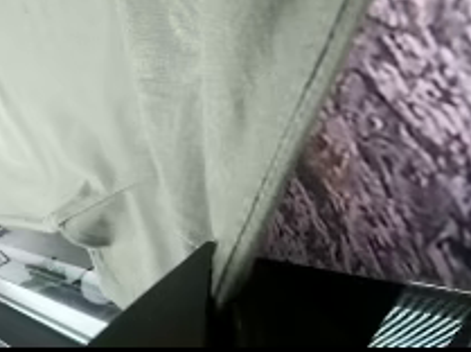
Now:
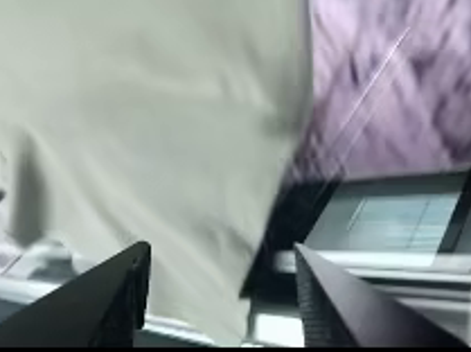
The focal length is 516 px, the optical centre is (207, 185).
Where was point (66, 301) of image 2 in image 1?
on the gripper
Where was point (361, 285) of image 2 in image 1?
on the gripper
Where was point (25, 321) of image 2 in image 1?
on the gripper
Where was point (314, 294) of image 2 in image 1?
on the gripper
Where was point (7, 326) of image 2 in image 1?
on the gripper
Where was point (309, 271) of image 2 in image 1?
on the gripper
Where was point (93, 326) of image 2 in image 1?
on the gripper
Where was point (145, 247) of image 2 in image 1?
on the gripper
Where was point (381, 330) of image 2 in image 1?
on the gripper
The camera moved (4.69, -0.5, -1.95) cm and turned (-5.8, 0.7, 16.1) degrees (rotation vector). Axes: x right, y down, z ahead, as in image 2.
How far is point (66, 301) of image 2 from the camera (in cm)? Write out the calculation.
Match in image 1: it moves with the camera, so can't triangulate
Depth by eye ≈ 11.7 cm
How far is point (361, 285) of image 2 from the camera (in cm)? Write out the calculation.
Match in image 1: it moves with the camera, so can't triangulate
Depth by eye ≈ 13.0 cm
